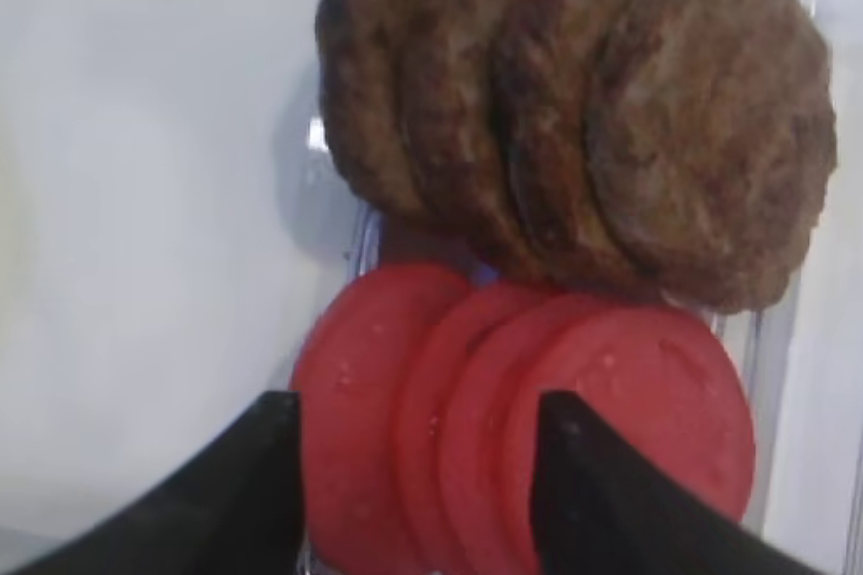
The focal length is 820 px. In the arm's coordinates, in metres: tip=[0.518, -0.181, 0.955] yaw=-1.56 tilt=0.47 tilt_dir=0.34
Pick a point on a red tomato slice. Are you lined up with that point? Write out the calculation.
Red tomato slice: at (361, 347)
Spot straight below the gripper: (468, 405)
Offset right in the image ≈ -0.025 m
Offset up in the image ≈ 0.014 m
Image right, in the arm's axes = (cos(yaw), sin(yaw)) = (cos(-1.56), sin(-1.56)) = (0.011, -1.000)
Image up, in the arm's axes = (-sin(yaw), cos(yaw)) = (1.000, 0.011)
Move = offset right × image right + offset up × image up = -0.025 × (0.011, -1.000) + 0.014 × (1.000, 0.011) = (0.014, 0.025) m
Target = tip + move = (0.518, -0.181) + (0.014, 0.025) = (0.532, -0.156) m
Length of the move = √(0.014² + 0.025²) = 0.029 m
Lined up (within 0.02 m)? 0.029 ≥ 0.02, so no
